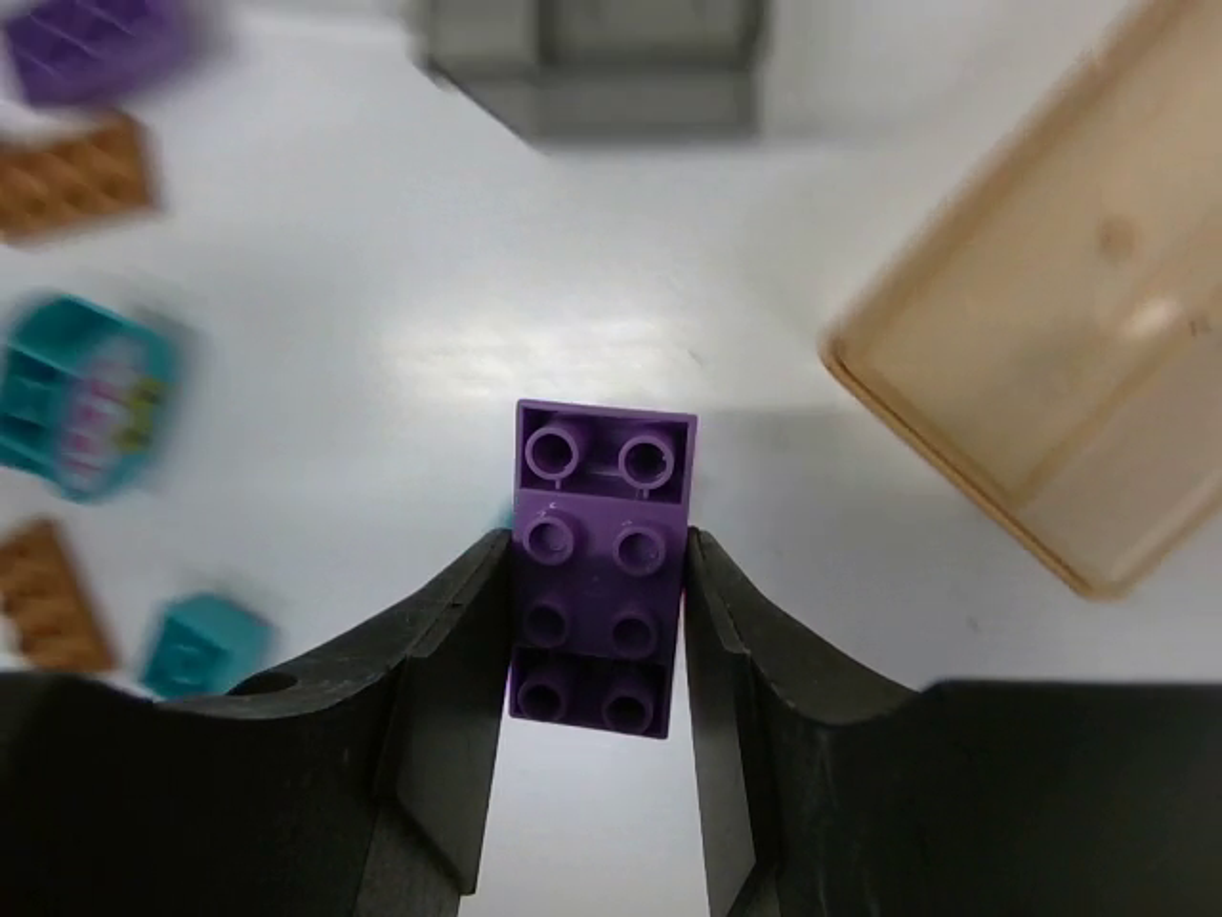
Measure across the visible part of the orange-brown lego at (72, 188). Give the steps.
True size ≈ 3.1 cm
Edge pixels: (60, 140), (81, 223)
Size in pixels = sqrt((81 - 60)^2 + (223 - 140)^2) = 86 px
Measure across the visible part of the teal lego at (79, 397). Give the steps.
True size ≈ 5.7 cm
Edge pixels: (51, 482), (108, 312)
Size in pixels = sqrt((108 - 51)^2 + (482 - 312)^2) = 179 px
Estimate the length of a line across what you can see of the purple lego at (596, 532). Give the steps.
True size ≈ 5.8 cm
Edge pixels: (580, 724), (607, 410)
Size in pixels = sqrt((607 - 580)^2 + (724 - 410)^2) = 315 px
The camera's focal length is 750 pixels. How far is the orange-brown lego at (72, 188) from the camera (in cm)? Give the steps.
Depth = focal length * true size / size in pixels = 750 * 3.1 / 86 = 27.0 cm
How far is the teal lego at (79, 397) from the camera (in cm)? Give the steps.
Depth = focal length * true size / size in pixels = 750 * 5.7 / 179 = 23.9 cm
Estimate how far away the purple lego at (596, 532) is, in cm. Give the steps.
Depth = focal length * true size / size in pixels = 750 * 5.8 / 315 = 13.8 cm
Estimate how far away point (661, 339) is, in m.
0.230
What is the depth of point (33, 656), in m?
0.278
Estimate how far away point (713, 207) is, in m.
0.223
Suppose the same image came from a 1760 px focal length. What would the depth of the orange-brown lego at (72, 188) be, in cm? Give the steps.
Depth = focal length * true size / size in pixels = 1760 * 3.1 / 86 = 63.4 cm
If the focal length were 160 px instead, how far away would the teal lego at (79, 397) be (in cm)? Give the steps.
Depth = focal length * true size / size in pixels = 160 * 5.7 / 179 = 5.1 cm
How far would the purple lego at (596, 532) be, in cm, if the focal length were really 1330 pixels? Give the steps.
Depth = focal length * true size / size in pixels = 1330 * 5.8 / 315 = 24.5 cm
